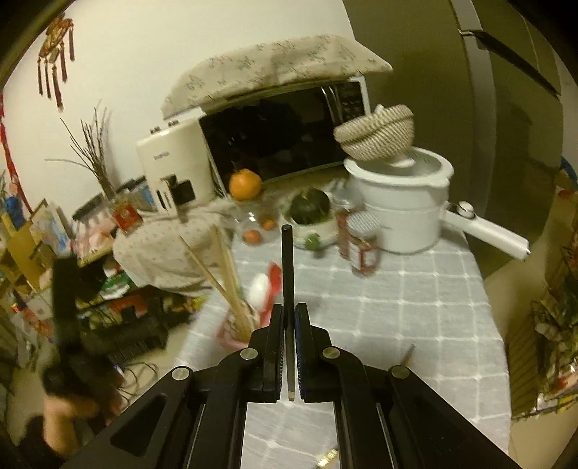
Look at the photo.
What is the distance between the camera and the white pot at (x=404, y=205)?
35.5 cm.

Depth estimate for the point at (x=320, y=417), please.
24.8 cm.

Camera-to-microwave at (x=281, y=133) range?
52.2 cm.

Could you check if the woven basket at (x=375, y=132) is closer to the camera than 20 cm? Yes or no?
No.

Please determine how far apart the point at (x=404, y=324) and the woven basket at (x=375, y=132) are.
34.0 cm.

